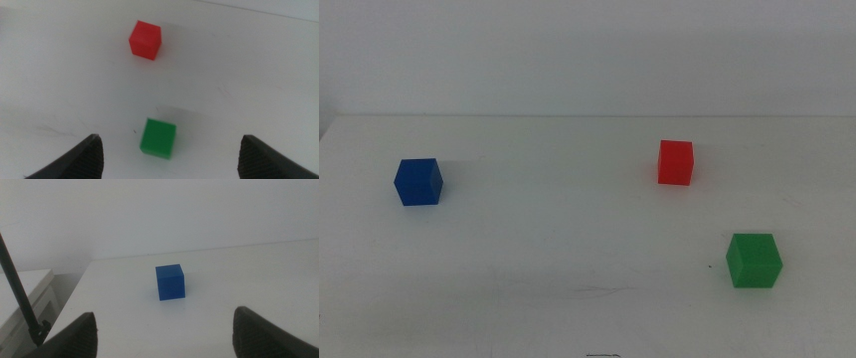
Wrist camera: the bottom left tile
**Question:** How much distance separates the camera from the thin black rod near column 18, row 291? No need to be exact.
**Answer:** 16 inches

**Question:** Please tell me the depth of pixel column 211, row 287 as seen from the camera. No need to be exact.
**Answer:** 18 inches

**Question:** Which is nearer to us in this shot, the low white cabinet near column 30, row 291 or the blue cube near column 170, row 282?
**Answer:** the blue cube

**Question:** From the camera, how far is pixel column 111, row 196? No need to be exact.
**Answer:** 22 inches

